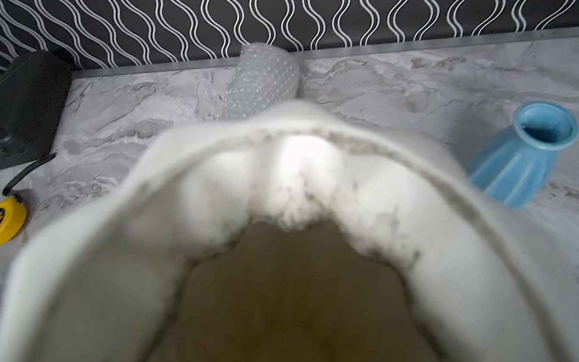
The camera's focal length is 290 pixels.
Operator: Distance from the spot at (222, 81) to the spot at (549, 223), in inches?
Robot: 17.9 in
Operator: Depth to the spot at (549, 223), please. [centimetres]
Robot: 28.9 cm
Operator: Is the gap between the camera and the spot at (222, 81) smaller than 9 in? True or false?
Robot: False
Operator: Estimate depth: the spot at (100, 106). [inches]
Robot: 20.0 in
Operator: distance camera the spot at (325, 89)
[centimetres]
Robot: 41.4 cm
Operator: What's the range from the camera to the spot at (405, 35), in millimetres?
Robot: 425 mm
